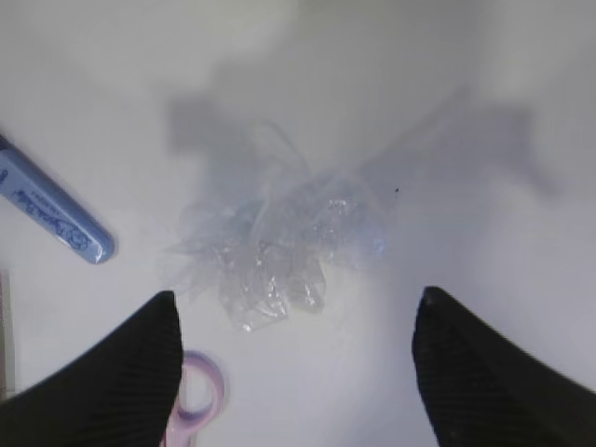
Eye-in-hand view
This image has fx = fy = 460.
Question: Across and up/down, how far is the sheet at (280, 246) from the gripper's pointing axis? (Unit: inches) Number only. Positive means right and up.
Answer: (-0.2, -1.2)

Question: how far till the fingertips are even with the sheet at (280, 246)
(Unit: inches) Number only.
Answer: 3.3

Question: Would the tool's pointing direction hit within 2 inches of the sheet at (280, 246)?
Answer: Yes

